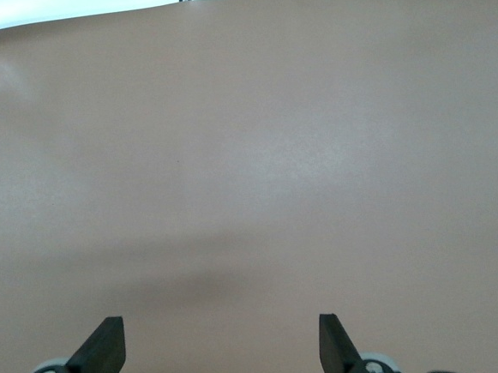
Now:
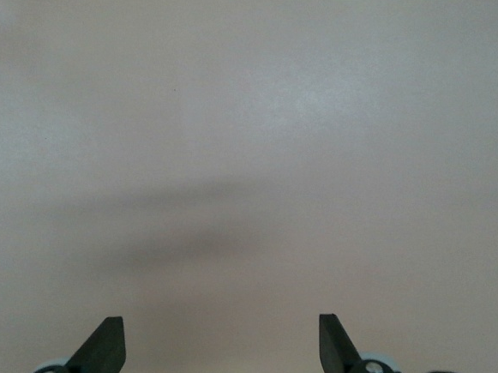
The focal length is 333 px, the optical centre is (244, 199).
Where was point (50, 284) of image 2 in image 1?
[41, 351]
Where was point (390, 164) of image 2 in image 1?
[382, 231]
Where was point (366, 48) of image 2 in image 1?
[354, 126]
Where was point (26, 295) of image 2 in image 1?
[15, 364]
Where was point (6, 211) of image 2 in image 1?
[6, 275]
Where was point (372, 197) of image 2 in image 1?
[367, 264]
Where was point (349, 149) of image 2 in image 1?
[342, 217]
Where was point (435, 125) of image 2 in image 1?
[422, 195]
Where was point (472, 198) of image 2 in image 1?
[465, 265]
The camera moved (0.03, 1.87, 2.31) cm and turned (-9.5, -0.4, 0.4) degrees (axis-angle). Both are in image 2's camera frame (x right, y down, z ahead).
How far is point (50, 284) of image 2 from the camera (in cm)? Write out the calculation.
In image 1: (41, 351)
Lens distortion: small
Corrected for the turn = (41, 351) rotated by (9.5, 0.4, -0.4) degrees = (57, 289)
Shift in x = 57 - 50 = 7 px, too small to triangulate
Estimated depth ~ 64.0 cm
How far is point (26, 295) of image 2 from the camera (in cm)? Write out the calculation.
In image 1: (15, 364)
Lens distortion: small
Corrected for the turn = (15, 364) rotated by (9.5, 0.4, -0.4) degrees = (34, 301)
Shift in x = 34 - 26 = 8 px, too small to triangulate
Estimated depth ~ 64.6 cm
